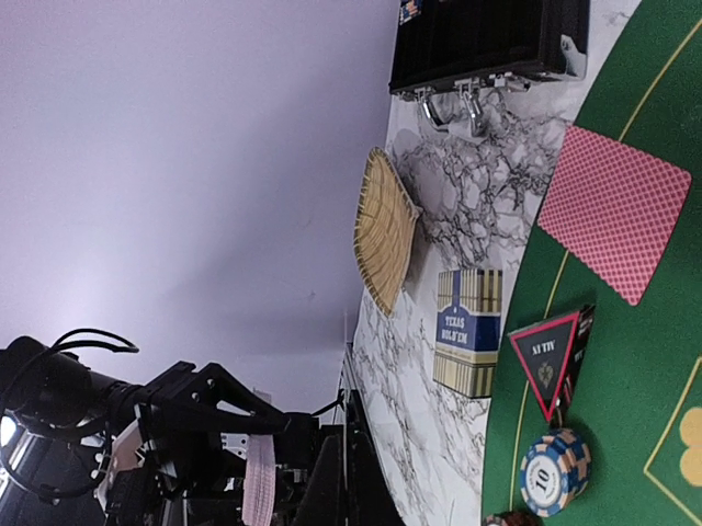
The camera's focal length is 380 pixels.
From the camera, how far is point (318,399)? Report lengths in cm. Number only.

79.5

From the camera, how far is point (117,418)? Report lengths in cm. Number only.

23.4

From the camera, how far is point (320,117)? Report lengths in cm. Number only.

55.8

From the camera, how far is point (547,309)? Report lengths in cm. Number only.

19.3

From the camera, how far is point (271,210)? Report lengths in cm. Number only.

61.1

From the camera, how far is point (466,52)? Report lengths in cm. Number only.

26.6

